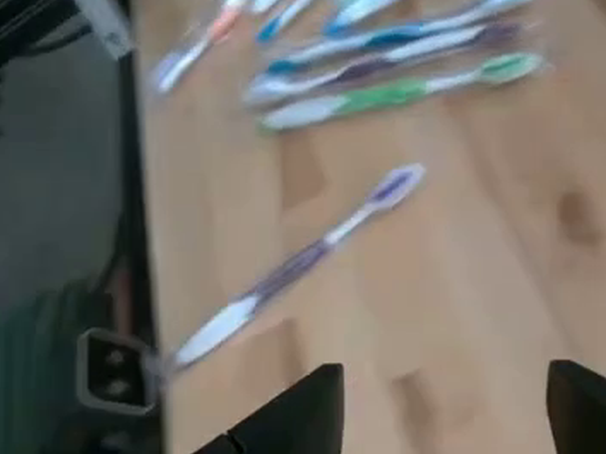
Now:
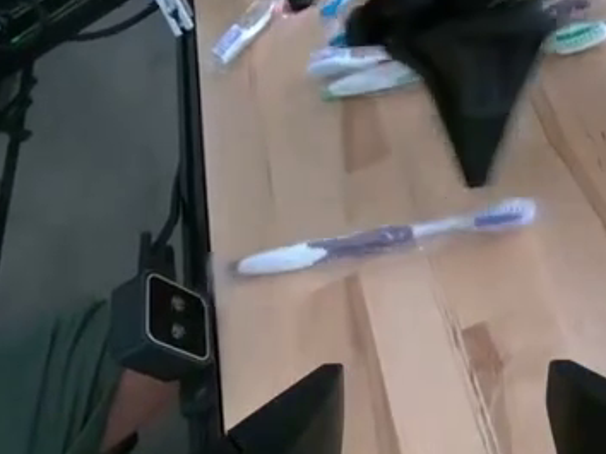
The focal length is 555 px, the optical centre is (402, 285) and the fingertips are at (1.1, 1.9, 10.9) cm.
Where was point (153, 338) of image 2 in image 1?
[91, 397]
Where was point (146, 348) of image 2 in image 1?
[84, 409]
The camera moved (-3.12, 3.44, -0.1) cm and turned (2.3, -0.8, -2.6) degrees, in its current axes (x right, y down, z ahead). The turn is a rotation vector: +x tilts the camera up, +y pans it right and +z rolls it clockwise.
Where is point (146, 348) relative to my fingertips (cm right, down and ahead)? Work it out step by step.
In image 1: (84, 409)
Lens distortion: small
Corrected for the turn = (84, 409) rotated by (-2.3, 0.8, 2.6) degrees = (86, 417)
Disparity in y = 417 - 348 = 69 px
Pixels from centre = 417 - 285 = 132 px
Depth = (focal length * move down - pixels from centre * move ahead) / disparity = (555 * 3.44 - 132 * (-0.1)) / 69 = (1909.2 - (-13.2)) / 69 = 1922.4 / 69 = 27.9 cm
Right of the camera ~ -13.0 cm
Down from the camera ~ 3.2 cm
From the fingertips = (right, down, depth) - fingertips = (-13.0, 3.2, 27.9) - (1.1, 1.9, 10.9) = (-14.1, 1.3, 17.0) cm
Would the fingertips close on that exact spot? no
